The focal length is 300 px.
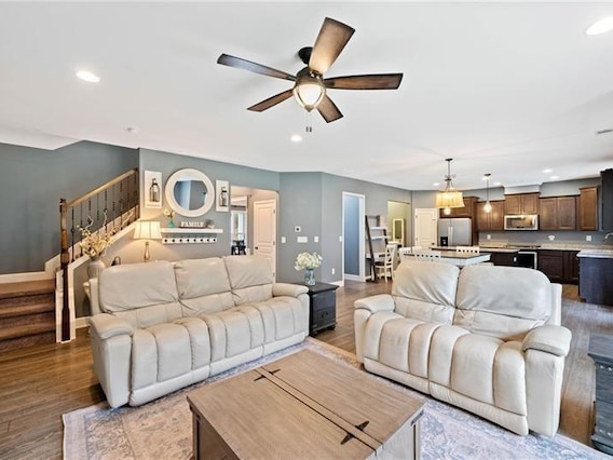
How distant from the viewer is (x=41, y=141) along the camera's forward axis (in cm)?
459

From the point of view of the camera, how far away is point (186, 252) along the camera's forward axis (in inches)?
209

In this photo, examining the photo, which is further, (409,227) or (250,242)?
(409,227)

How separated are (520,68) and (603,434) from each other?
102 inches

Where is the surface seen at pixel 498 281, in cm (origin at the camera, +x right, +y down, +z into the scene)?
(171, 46, 270)

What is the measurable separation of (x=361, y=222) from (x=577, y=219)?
17.3ft

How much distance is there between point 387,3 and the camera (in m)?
1.70

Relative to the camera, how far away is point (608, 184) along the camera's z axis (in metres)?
5.51

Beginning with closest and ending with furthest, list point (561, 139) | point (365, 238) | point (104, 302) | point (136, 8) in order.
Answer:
point (136, 8)
point (104, 302)
point (561, 139)
point (365, 238)

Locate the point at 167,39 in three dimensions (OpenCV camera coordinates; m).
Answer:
(-0.95, -1.30, 2.01)

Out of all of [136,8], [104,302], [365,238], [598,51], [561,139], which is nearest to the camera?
[136,8]

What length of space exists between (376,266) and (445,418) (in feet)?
19.7

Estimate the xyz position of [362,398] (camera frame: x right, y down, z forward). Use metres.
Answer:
(0.31, 0.96, 1.69)

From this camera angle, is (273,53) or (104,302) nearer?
(273,53)

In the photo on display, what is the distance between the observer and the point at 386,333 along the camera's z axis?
8.82 ft

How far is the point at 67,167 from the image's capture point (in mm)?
4859

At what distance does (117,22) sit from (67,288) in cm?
347

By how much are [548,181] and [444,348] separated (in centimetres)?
813

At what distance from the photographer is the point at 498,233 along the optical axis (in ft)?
29.2

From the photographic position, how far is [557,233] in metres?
8.01

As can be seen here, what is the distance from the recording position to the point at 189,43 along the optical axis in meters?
2.06

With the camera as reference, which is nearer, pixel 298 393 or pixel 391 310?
pixel 298 393

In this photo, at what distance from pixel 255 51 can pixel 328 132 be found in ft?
6.40
